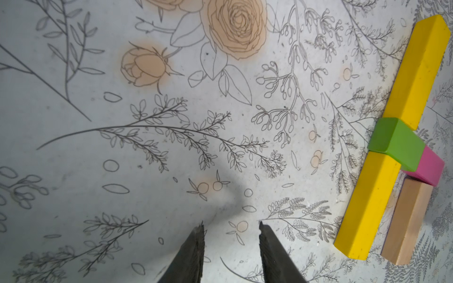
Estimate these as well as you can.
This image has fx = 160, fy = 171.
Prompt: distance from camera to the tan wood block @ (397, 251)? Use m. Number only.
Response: 0.175

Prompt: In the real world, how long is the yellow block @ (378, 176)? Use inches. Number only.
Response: 3.5

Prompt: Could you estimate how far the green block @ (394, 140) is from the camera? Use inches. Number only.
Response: 5.4

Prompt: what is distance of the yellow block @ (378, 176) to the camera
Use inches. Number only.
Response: 5.4

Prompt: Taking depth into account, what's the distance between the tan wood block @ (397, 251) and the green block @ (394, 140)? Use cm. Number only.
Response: 12.9

